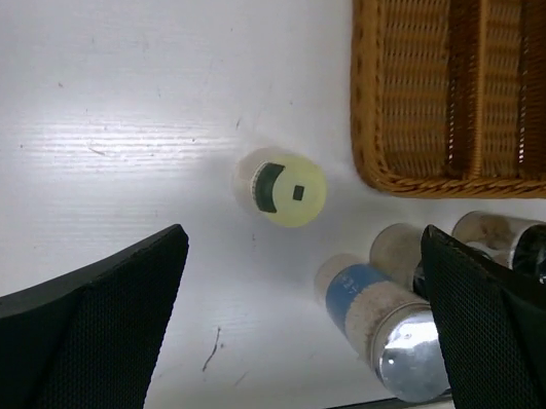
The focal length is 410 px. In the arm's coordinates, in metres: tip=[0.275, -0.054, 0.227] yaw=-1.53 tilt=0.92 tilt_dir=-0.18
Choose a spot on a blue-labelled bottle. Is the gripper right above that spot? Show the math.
Blue-labelled bottle: pixel (385, 320)
Spot straight below the gripper: (261, 211)
Offset right in the image ≈ 0.073 m
Offset up in the image ≈ -0.067 m
Image right, in the arm's axes = (cos(yaw), sin(yaw)) = (cos(-1.53), sin(-1.53)) = (0.041, -0.999)
Image up, in the arm's axes = (-sin(yaw), cos(yaw)) = (0.999, 0.041)
Move = offset right × image right + offset up × image up = 0.073 × (0.041, -0.999) + (-0.067) × (0.999, 0.041) = (-0.064, -0.076) m
New position = tip + move = (0.275, -0.054) + (-0.064, -0.076) = (0.211, -0.130) m
Length of the move = √((-0.064)² + (-0.076)²) = 0.099 m
Lined up (within 0.02 m)? 0.099 ≥ 0.02, so no
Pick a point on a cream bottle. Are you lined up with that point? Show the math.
Cream bottle: pixel (282, 188)
Spot straight below the gripper: (261, 211)
Offset right in the image ≈ 0.013 m
Offset up in the image ≈ 0.014 m
Image right, in the arm's axes = (cos(yaw), sin(yaw)) = (cos(-1.53), sin(-1.53)) = (0.041, -0.999)
Image up, in the arm's axes = (-sin(yaw), cos(yaw)) = (0.999, 0.041)
Move = offset right × image right + offset up × image up = 0.013 × (0.041, -0.999) + 0.014 × (0.999, 0.041) = (0.015, -0.012) m
New position = tip + move = (0.275, -0.054) + (0.015, -0.012) = (0.290, -0.066) m
Length of the move = √(0.015² + (-0.012)²) = 0.019 m
Lined up (within 0.02 m)? 0.019 < 0.02, so yes
